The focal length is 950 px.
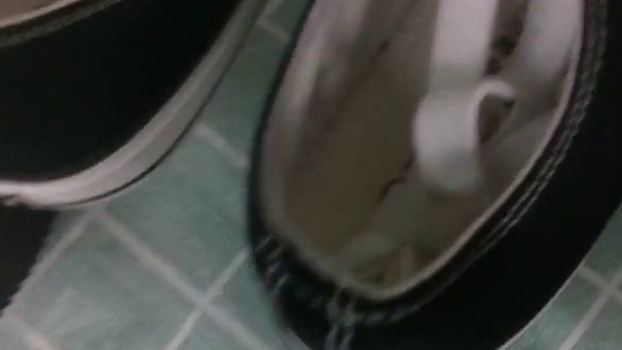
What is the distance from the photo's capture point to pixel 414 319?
0.189 metres

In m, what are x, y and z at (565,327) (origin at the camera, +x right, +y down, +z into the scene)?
(0.077, 0.046, 0.280)

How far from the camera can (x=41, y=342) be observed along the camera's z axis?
0.298 meters

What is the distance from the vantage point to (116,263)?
0.303m

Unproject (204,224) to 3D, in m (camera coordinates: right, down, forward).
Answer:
(-0.034, 0.016, 0.304)

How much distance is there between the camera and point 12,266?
0.969 ft

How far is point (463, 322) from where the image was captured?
189mm

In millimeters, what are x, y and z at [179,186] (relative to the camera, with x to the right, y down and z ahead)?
(-42, 4, 308)

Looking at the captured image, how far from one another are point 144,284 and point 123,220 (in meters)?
0.022

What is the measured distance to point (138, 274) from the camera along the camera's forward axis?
301 mm

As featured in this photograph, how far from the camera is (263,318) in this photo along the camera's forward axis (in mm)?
293

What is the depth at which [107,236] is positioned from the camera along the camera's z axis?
0.306m

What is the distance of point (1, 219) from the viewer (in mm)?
285
